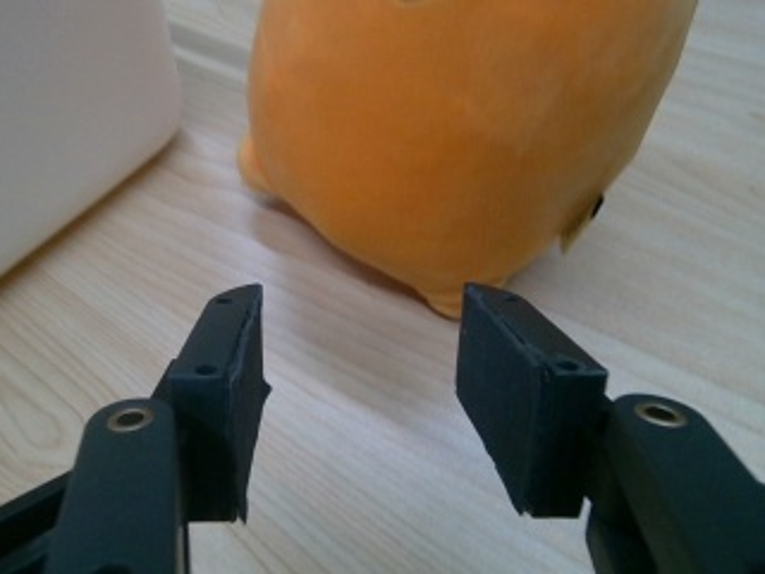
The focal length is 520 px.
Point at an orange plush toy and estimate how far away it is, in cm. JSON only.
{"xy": [453, 113], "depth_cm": 12.3}
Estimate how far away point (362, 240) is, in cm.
16.1
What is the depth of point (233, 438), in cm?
7.2
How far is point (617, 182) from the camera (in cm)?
22.5
